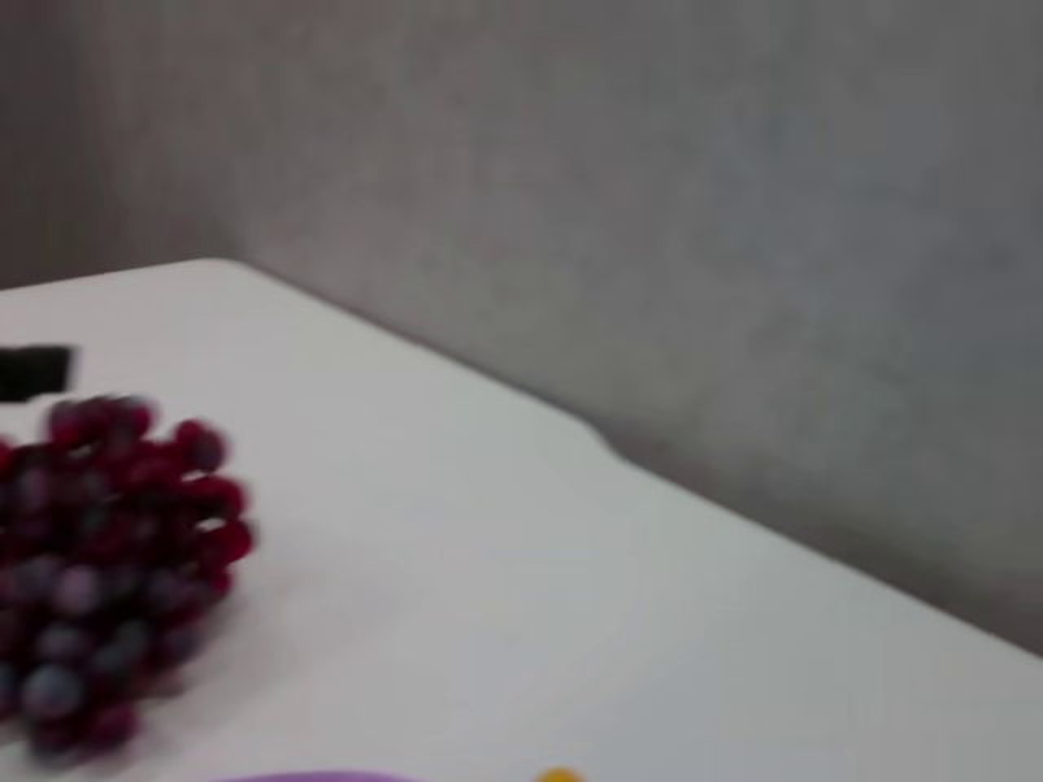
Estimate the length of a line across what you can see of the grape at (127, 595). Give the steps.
True size ≈ 13.0 cm
Edges: (127, 396), (127, 740)
Size in pixels = 740 - 396 = 344 px
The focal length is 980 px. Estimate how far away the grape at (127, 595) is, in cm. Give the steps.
Distance from the camera = focal length * true size / size in pixels = 980 * 13.0 / 344 = 37.0 cm
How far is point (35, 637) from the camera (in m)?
0.356
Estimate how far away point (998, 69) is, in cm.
46.2
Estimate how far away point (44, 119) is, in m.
1.060
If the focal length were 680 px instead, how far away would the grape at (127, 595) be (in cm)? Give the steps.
Distance from the camera = focal length * true size / size in pixels = 680 * 13.0 / 344 = 25.7 cm
